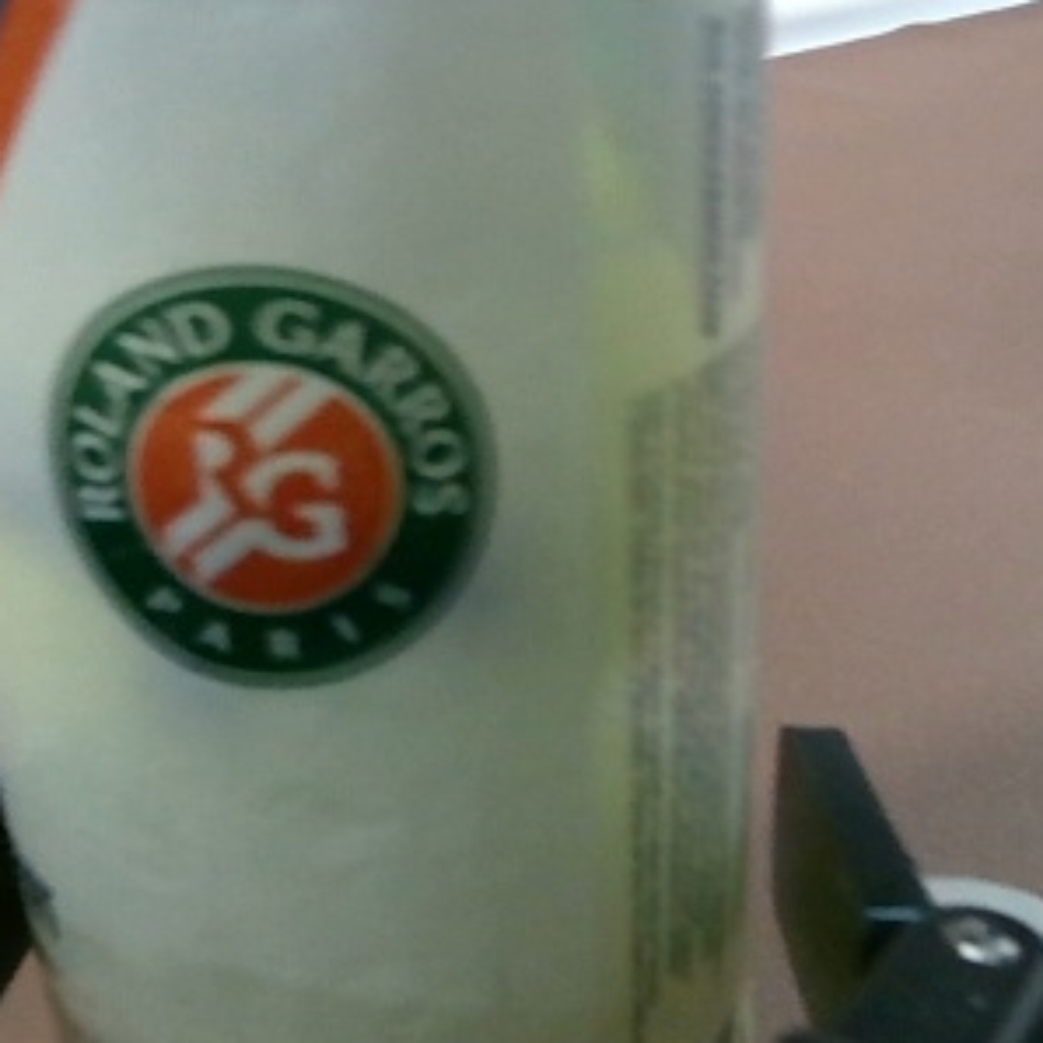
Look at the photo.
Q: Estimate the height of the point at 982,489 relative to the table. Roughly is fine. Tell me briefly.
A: It's 0 cm up.
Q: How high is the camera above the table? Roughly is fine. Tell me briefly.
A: It's 16 cm up.
